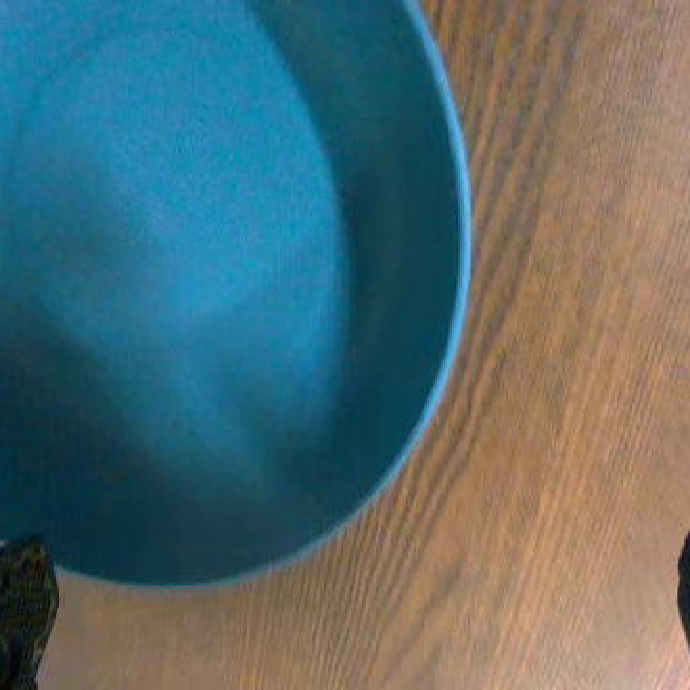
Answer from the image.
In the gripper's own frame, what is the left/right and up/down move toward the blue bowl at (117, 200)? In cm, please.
left by 7.7 centimetres; up by 3.0 centimetres
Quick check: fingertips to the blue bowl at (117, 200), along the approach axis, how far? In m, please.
around 0.130 metres
